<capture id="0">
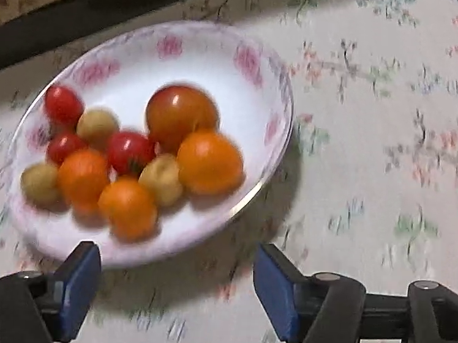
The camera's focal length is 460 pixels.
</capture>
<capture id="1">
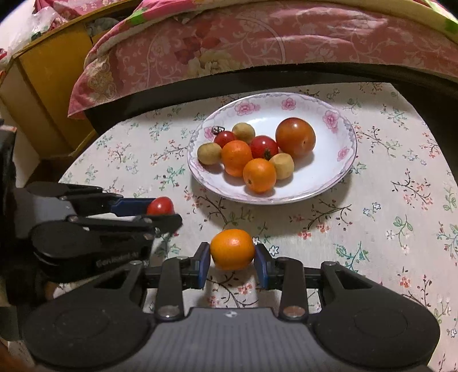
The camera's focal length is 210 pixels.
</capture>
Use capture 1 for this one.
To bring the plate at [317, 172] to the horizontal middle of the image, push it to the left.
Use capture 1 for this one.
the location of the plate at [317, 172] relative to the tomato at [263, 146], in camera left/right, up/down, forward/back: 5.4 cm to the right, 2.5 cm down and 0.5 cm back
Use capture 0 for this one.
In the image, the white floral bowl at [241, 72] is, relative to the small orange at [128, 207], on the right.
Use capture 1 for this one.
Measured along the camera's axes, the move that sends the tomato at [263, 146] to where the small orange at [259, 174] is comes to 0.7 cm to the left, 3.1 cm down and 2.1 cm back.
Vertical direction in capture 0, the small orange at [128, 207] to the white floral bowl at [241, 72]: up.
